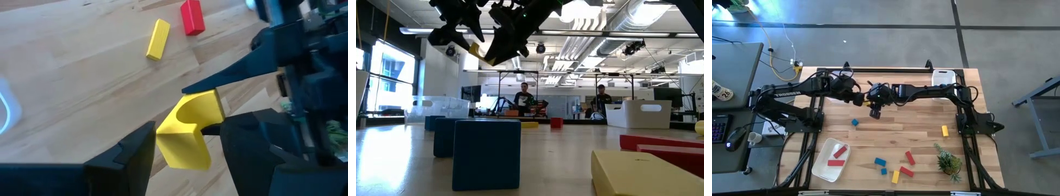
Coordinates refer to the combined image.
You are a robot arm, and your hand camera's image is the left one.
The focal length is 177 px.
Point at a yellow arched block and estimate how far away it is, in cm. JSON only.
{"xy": [189, 131], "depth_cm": 10.9}
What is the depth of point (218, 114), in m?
0.152
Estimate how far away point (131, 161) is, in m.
0.061
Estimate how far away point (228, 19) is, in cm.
42.8
